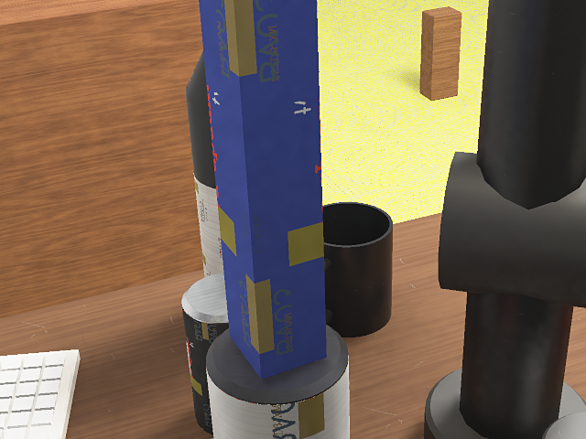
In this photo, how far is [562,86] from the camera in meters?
0.53

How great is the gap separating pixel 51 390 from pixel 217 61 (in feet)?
1.53

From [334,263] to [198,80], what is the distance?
201 millimetres

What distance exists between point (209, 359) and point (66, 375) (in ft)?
1.19

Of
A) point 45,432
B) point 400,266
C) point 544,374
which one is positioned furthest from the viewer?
point 400,266

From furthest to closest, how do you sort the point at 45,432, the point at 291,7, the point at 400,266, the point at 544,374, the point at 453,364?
the point at 400,266, the point at 453,364, the point at 45,432, the point at 544,374, the point at 291,7

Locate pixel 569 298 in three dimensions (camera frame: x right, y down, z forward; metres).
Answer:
(0.179, 0.051, 0.583)

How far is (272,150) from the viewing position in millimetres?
388

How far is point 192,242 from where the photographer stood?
7.417 feet

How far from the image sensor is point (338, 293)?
816 millimetres

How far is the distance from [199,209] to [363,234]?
6.59 inches

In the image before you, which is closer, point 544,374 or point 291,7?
point 291,7

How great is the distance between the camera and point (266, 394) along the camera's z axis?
0.44 m

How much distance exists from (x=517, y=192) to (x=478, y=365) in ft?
0.48

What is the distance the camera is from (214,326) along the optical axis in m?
0.67

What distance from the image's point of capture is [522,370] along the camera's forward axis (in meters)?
0.63

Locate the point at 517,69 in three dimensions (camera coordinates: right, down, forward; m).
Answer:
(0.134, -0.090, 0.538)

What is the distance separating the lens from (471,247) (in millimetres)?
579

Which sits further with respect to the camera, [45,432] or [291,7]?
[45,432]

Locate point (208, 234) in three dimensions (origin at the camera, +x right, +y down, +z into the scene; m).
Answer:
(-0.076, 0.014, 0.808)

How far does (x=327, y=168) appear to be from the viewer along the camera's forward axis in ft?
9.91

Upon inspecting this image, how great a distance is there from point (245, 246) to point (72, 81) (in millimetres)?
1647

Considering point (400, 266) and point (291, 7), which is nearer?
point (291, 7)
